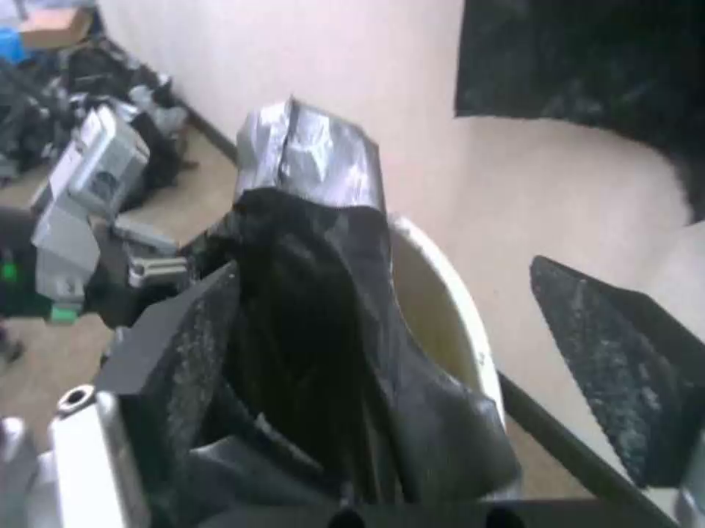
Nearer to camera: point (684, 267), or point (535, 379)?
Point (684, 267) is closest.
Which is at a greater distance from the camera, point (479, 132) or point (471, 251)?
That's point (471, 251).
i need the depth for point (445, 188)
Around 55.2 cm.
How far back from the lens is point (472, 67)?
It's 35.8 cm away.
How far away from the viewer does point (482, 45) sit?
I'd say 34.3 cm.
